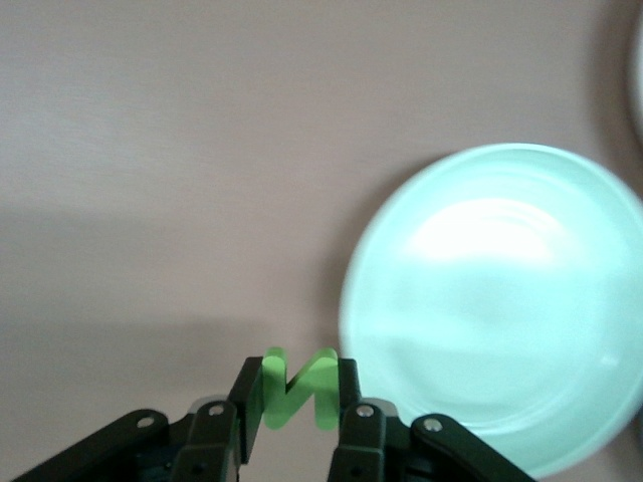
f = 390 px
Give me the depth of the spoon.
I don't see the spoon anywhere in the frame.
Find the green foam zigzag letter. Give the pixel, then the depth in inches.
(297,395), 5.7 in
